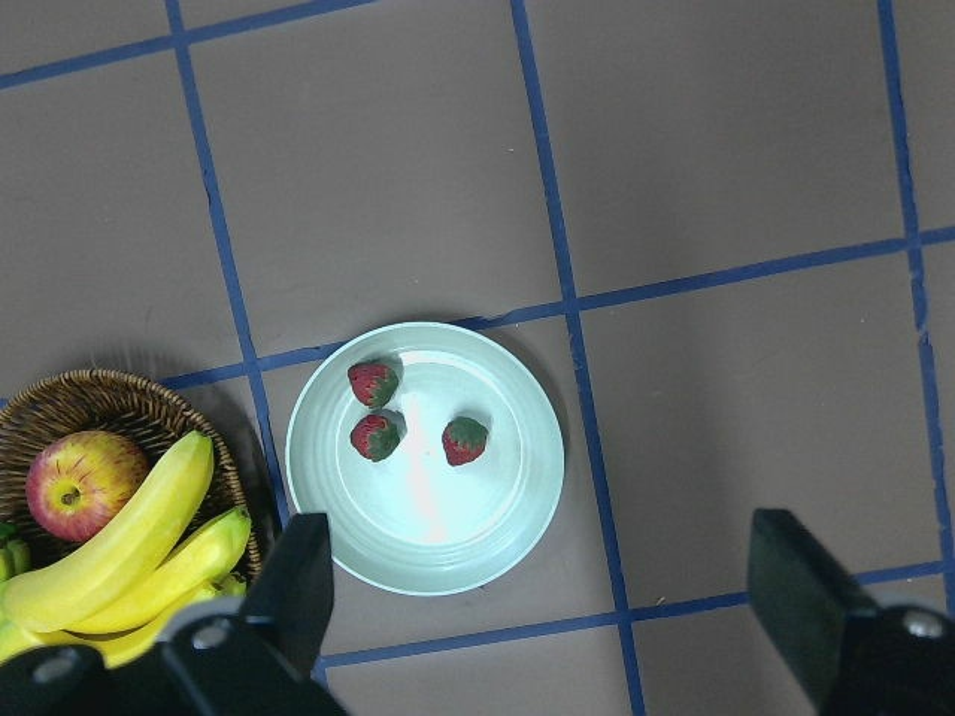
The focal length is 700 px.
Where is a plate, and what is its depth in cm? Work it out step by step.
Position in the image: (493, 531)
Edge pixels: (343, 347), (509, 568)
Size in pixels = √((509 − 343)² + (568 − 347)²) = 276 px
Actual size ≈ 19.9 cm
Depth = focal length × actual size / size in pixels = 700 × 19.9 / 276 = 50.5 cm
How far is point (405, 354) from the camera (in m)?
0.500
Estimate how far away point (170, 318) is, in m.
0.516
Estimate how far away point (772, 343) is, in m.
0.493
